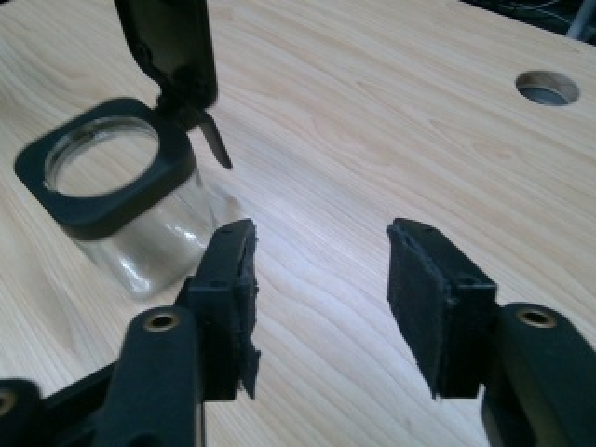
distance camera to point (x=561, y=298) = 235 mm
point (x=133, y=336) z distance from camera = 64 mm
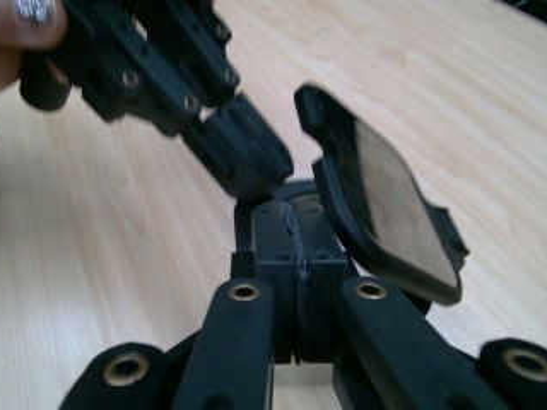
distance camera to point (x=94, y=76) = 130 mm
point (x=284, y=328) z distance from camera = 79 mm
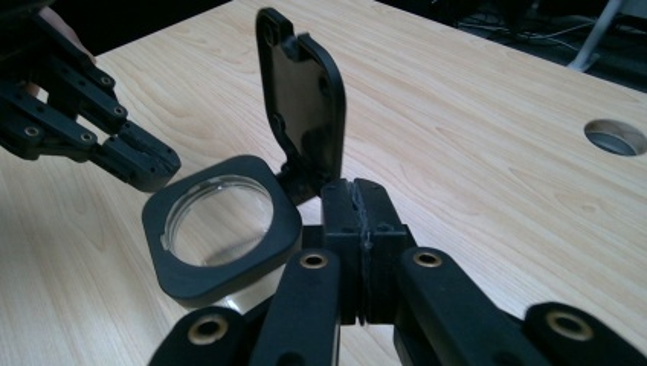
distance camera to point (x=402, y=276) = 70 mm
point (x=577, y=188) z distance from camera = 269 mm
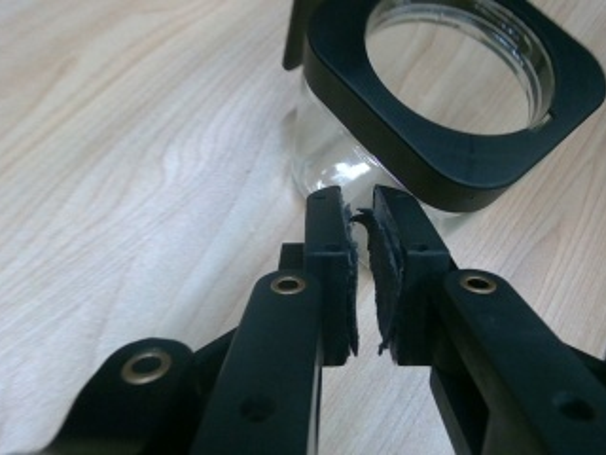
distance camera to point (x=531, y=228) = 187 mm
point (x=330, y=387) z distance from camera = 153 mm
